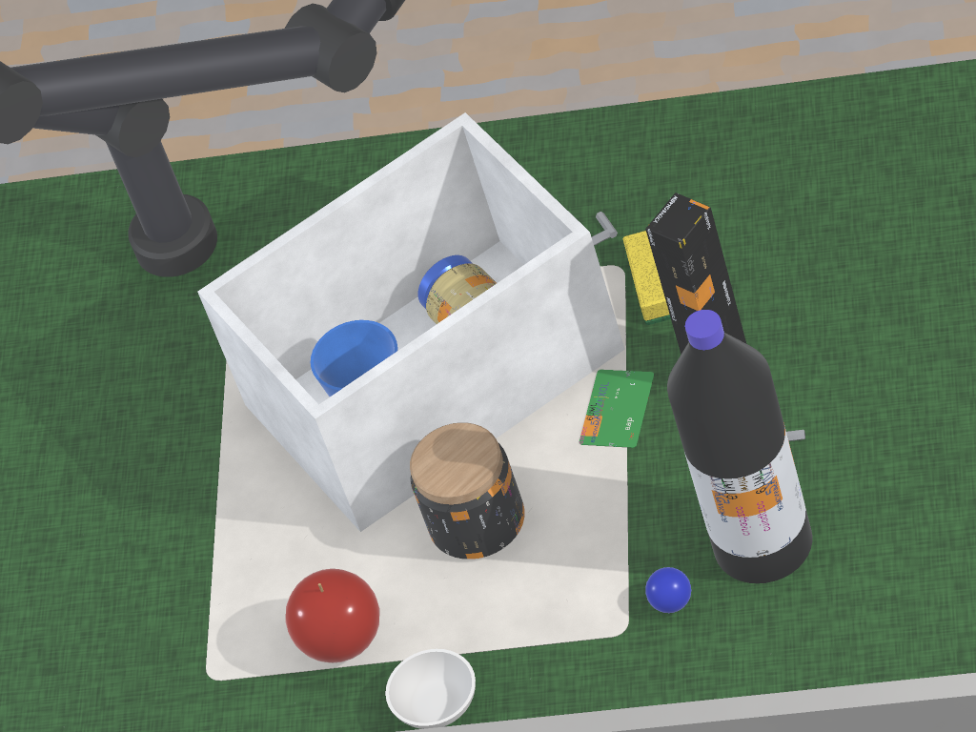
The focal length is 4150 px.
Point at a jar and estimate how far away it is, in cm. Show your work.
Location: (466, 491)
Endpoints: (442, 426), (489, 555)
Span in pixels = √((489 - 442)² + (555 - 426)²) = 137 px
Real span ≈ 12.3 cm
Depth = focal length · real span / span in pixels = 4150 · 12.3 / 137 = 372.6 cm
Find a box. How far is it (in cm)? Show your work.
Location: (692, 266)
Endpoints: (661, 280), (724, 264)
Span in pixels = √((724 - 661)² + (280 - 264)²) = 65 px
Real span ≈ 5.9 cm
Depth = focal length · real span / span in pixels = 4150 · 5.9 / 65 = 376.7 cm
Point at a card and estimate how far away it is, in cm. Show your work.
Location: (617, 408)
Endpoints: (589, 401), (643, 415)
Span in pixels = √((643 - 589)² + (415 - 401)²) = 56 px
Real span ≈ 5.4 cm
Depth = focal length · real span / span in pixels = 4150 · 5.4 / 56 = 400.2 cm
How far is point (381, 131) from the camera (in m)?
5.343
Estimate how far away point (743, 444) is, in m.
3.471
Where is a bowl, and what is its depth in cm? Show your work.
Location: (431, 688)
Endpoints: (386, 689), (474, 689)
Span in pixels = 474 - 386 = 88 px
Real span ≈ 7.6 cm
Depth = focal length · real span / span in pixels = 4150 · 7.6 / 88 = 358.4 cm
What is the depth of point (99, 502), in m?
3.838
